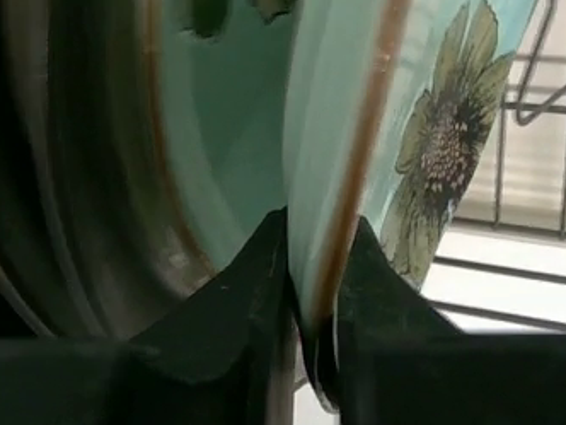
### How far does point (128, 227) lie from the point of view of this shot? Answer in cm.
It's roughly 15.3cm from the lens.

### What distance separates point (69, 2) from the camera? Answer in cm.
Roughly 13.4cm.

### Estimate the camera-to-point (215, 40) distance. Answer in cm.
15.9cm from the camera.

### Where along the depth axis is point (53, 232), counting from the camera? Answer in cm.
14.2cm from the camera.

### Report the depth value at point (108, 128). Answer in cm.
About 14.5cm.

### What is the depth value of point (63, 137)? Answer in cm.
It's roughly 13.9cm from the lens.

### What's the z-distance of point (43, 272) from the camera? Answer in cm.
Estimated at 14.9cm.

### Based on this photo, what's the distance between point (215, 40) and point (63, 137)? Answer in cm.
Close to 4.3cm.

